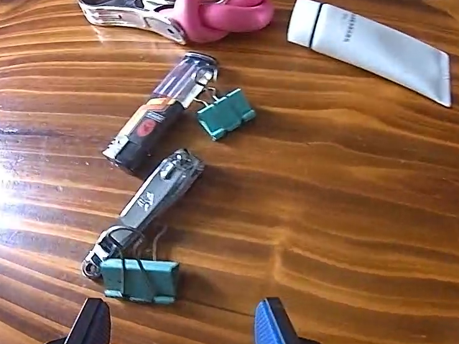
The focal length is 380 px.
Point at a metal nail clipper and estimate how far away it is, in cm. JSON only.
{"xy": [176, 173], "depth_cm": 17.4}
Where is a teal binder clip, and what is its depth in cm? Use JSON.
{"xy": [228, 111], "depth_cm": 18.7}
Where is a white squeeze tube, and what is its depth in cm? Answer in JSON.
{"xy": [329, 30], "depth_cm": 17.8}
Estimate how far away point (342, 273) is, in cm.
15.0
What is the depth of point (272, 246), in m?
0.163
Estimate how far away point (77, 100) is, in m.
0.232
